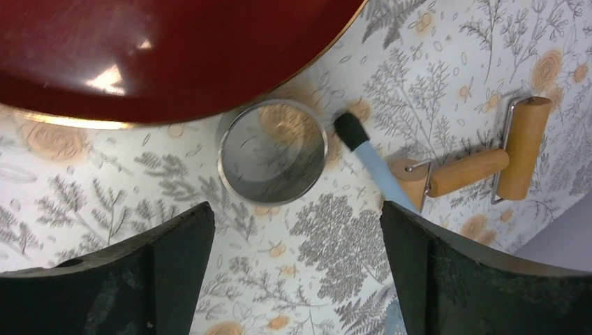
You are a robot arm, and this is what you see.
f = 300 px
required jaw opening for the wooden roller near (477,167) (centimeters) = 2.4
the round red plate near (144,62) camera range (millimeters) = 169
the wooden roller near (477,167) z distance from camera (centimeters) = 27.7
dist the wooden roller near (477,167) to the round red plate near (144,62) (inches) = 11.0
